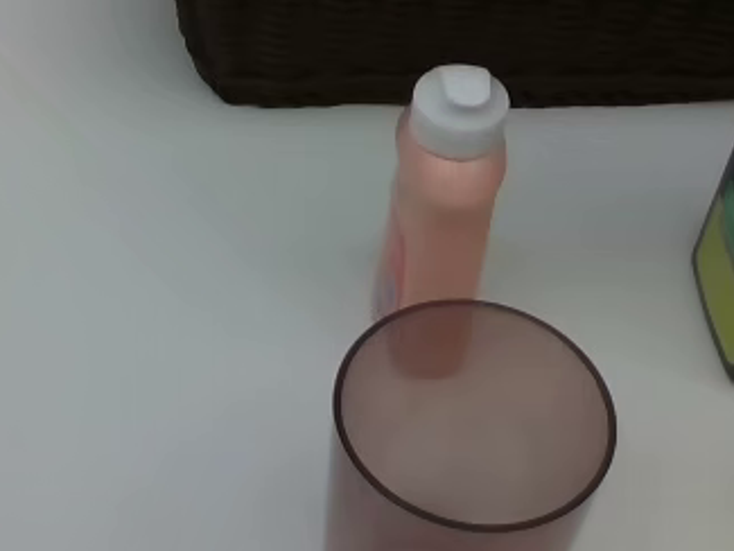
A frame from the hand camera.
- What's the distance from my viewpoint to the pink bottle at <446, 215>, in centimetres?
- 40.6 cm.
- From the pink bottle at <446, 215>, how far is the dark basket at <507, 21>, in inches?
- 5.9 in.
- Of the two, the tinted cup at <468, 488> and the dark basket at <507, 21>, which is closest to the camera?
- The tinted cup.
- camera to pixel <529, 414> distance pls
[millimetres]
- 368 mm.
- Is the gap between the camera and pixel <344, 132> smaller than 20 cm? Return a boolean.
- False
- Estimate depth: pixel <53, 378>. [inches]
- 18.3 in.
